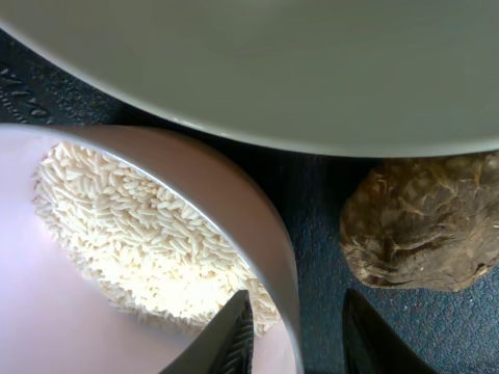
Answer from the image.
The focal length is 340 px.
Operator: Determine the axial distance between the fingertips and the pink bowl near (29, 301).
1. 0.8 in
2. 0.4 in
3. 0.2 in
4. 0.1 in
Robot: 1.
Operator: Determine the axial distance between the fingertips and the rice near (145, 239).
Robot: 0.7 in
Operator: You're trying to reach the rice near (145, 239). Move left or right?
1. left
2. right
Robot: 1.
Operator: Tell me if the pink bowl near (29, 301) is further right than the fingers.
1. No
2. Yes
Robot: 1.
